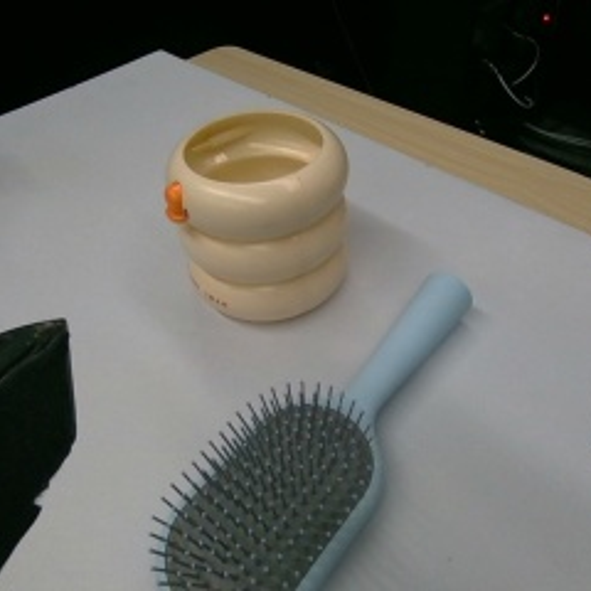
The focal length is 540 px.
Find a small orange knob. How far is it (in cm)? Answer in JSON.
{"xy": [178, 215], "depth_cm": 28.6}
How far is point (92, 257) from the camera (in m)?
0.40
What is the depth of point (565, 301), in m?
0.33
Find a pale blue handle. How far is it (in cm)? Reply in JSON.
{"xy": [442, 301], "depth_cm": 30.6}
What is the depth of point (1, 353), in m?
0.07
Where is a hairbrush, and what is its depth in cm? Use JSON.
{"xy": [272, 510], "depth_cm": 22.9}
